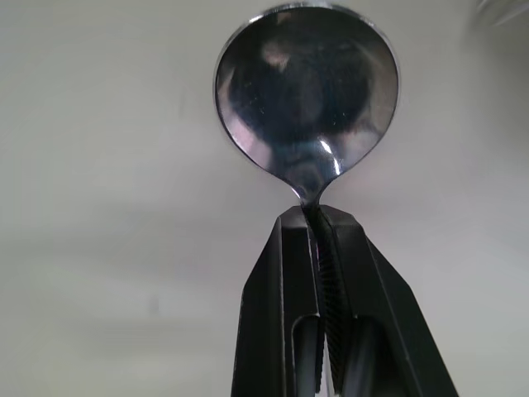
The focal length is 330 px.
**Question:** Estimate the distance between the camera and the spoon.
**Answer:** 8.7 cm

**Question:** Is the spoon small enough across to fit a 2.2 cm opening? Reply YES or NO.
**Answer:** NO

